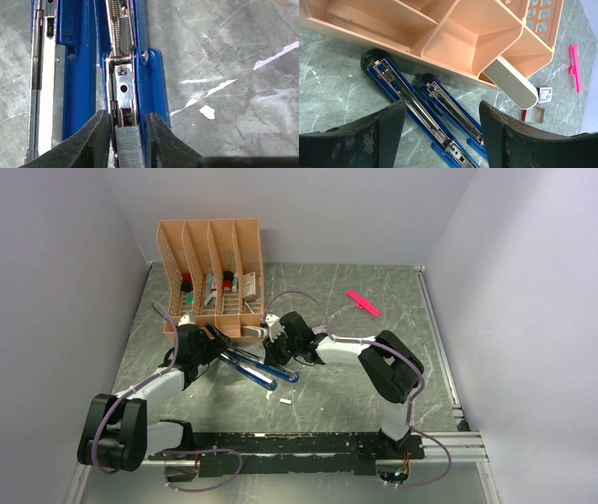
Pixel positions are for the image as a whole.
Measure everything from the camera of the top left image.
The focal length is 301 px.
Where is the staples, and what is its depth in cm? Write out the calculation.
Location: (130, 160)
Endpoints: (119, 163), (144, 159)
Size in the image = √((144 − 119)² + (163 − 159)²) = 25 px
Actual size ≈ 1.2 cm
Distance = focal length × actual size ÷ size in the image = 301 × 1.2 ÷ 25 = 14.4 cm
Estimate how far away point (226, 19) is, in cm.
16.4
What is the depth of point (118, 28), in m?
0.156
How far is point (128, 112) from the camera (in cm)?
14.8
